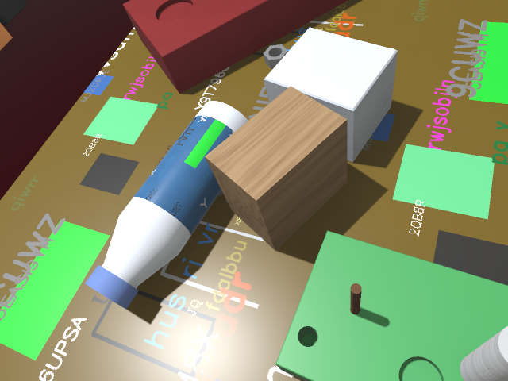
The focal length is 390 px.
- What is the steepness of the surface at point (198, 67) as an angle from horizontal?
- approximately 90 deg
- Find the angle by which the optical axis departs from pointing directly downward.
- approximately 34 deg
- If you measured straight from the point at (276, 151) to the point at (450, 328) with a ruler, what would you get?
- approximately 0.129 m
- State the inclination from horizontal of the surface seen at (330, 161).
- approximately 90 deg
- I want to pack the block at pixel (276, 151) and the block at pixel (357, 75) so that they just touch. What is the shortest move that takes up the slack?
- approximately 0.007 m
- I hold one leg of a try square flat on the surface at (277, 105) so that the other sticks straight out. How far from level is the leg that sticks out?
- approximately 90 deg
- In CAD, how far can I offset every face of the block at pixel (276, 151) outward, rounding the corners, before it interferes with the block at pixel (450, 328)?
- approximately 0.023 m
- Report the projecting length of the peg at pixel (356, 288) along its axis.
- approximately 0.036 m
